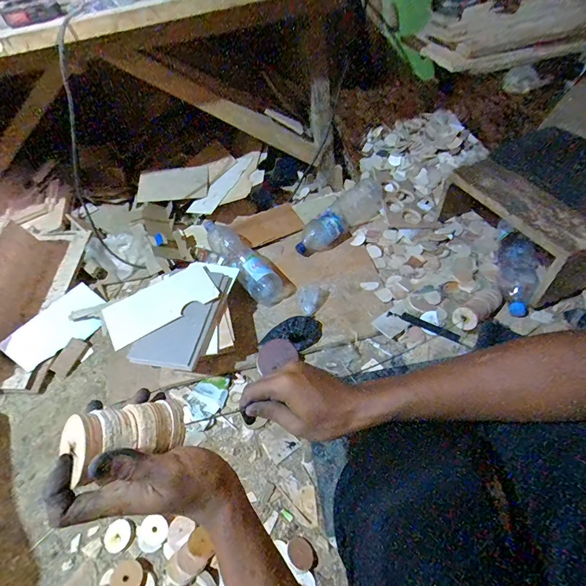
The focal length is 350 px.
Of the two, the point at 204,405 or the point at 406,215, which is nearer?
the point at 204,405

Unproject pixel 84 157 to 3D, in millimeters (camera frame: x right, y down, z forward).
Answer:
(-682, -444, 1137)

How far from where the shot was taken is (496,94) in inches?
36.21

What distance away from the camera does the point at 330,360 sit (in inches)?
33.04

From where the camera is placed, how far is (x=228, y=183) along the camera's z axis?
1.101m

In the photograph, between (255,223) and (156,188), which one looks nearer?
(255,223)

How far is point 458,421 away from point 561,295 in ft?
2.561

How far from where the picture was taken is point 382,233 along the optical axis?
1069 millimetres

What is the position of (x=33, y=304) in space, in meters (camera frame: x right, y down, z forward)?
(-0.685, 0.029, 0.918)

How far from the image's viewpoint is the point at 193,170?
3.800 ft

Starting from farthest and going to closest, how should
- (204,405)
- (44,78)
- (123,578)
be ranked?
(44,78) > (204,405) > (123,578)

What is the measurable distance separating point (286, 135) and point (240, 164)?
0.630ft

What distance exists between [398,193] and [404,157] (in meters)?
0.128

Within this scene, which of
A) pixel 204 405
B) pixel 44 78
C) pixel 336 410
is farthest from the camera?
pixel 44 78

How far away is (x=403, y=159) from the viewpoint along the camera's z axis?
1.134 m

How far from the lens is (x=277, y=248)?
1030 mm

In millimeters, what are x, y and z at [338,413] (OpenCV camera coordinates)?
(44, 116, 336)

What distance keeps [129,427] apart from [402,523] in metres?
0.277

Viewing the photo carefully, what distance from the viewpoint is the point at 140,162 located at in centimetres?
115.2

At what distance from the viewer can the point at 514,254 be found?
0.982 metres

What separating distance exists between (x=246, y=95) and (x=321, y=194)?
0.388 meters

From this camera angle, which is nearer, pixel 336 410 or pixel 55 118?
pixel 336 410

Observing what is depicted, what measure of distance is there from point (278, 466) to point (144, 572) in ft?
0.949
